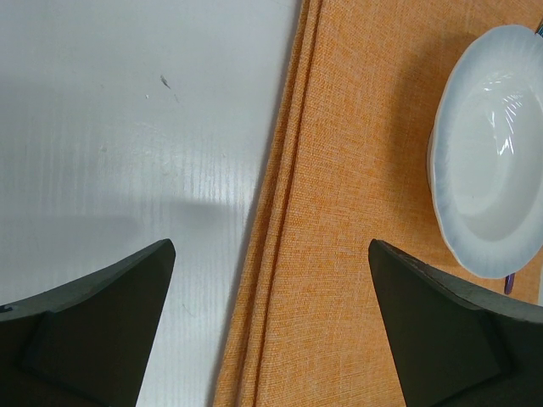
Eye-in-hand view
Please report the left/right offset of the white plate at (x=485, y=154) from the gripper. No need to be exact.
Right 19 cm.
How far is it, along the gripper's heading, from the fingertips to the white plate at (x=485, y=154)? No need to be exact.
14 cm.
